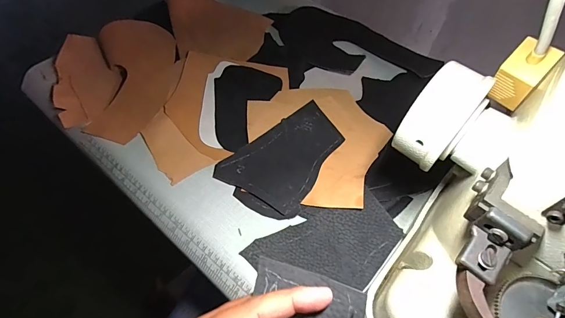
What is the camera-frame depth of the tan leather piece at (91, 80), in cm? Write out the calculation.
Edges: (83, 35), (83, 126)
Real size across the line of sight ≈ 13.6 cm
Size in the image = 126 - 35 = 91 px
Focal length ≈ 340 px
Depth = focal length × real size / size in the image = 340 × 13.6 / 91 = 50.8 cm
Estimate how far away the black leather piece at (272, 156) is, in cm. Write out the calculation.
Edges: (240, 201), (333, 124)
Real size across the line of sight ≈ 15.5 cm
Size in the image = √((333 - 240)² + (201 - 124)²) = 121 px
Depth = focal length × real size / size in the image = 340 × 15.5 / 121 = 43.6 cm
